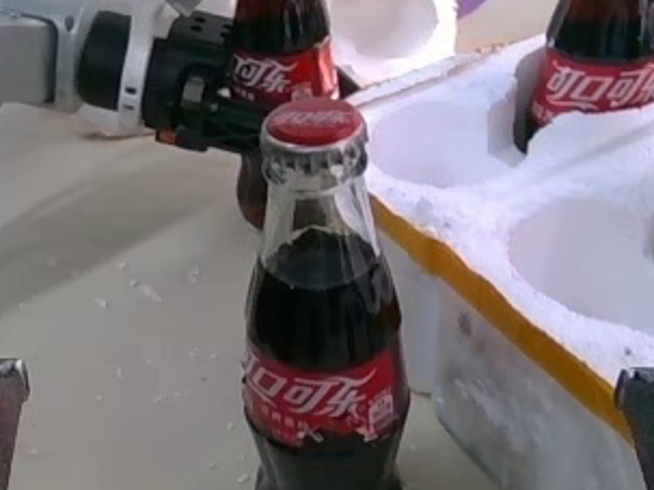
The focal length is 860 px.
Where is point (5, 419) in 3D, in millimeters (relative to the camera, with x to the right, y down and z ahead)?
(-35, 19, 88)

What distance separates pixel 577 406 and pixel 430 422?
107mm

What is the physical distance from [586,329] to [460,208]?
0.249 feet

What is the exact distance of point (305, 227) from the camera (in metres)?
0.243

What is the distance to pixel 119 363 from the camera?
0.405 meters

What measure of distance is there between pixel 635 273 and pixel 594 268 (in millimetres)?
14

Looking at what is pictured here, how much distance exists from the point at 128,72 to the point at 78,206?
127mm

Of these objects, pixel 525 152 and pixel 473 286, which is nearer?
pixel 473 286

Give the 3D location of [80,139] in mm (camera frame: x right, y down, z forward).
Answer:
(-164, -71, 565)

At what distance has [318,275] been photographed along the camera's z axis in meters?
0.248

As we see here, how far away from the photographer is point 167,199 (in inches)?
20.17

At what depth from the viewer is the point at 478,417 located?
0.324m

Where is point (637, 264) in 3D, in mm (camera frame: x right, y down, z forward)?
(112, 8, 330)

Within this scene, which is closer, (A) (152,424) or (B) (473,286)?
(B) (473,286)

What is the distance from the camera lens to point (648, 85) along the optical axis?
379mm

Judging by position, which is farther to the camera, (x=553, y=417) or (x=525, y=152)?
(x=525, y=152)

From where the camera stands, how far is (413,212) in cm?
32.0

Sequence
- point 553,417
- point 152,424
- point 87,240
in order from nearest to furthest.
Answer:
1. point 553,417
2. point 152,424
3. point 87,240

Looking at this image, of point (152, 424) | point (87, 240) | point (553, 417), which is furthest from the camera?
point (87, 240)

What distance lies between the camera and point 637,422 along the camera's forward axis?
103mm

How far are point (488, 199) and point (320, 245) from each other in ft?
0.376

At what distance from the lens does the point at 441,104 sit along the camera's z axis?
39.7cm

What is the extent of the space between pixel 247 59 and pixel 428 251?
158 mm
